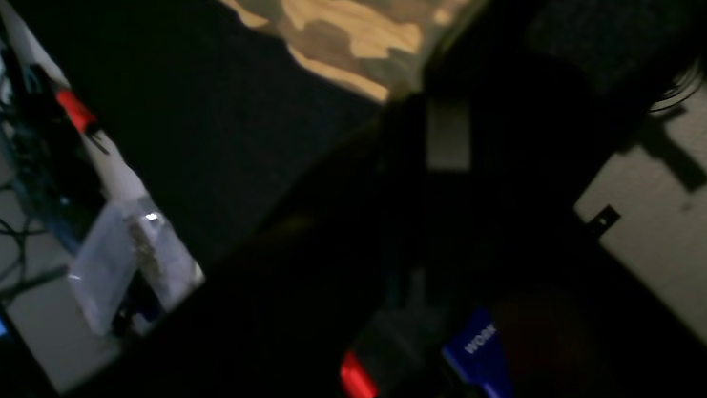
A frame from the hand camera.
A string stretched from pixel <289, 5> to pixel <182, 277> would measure 38 centimeters.
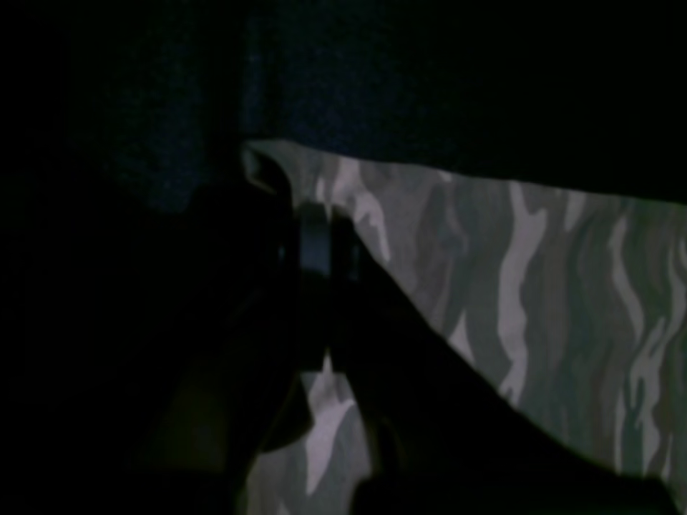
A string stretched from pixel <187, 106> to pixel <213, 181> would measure 2 centimeters.
